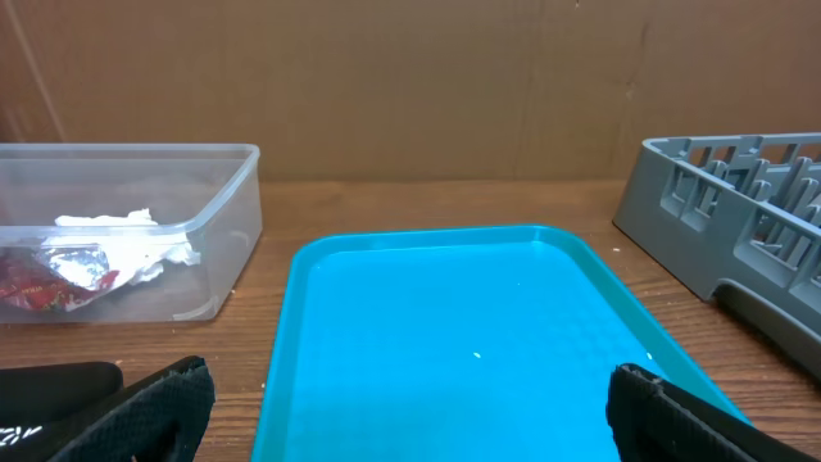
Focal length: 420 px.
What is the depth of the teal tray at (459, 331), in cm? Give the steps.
True size ≈ 30.5 cm
Opposite edges: (275, 343), (676, 343)
Size in pixels = 676 − 275 = 401 px
Distance = focal length × true size / size in pixels = 420 × 30.5 / 401 = 31.9 cm
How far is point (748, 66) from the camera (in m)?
0.567
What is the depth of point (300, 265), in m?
0.405
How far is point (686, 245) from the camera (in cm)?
40.5
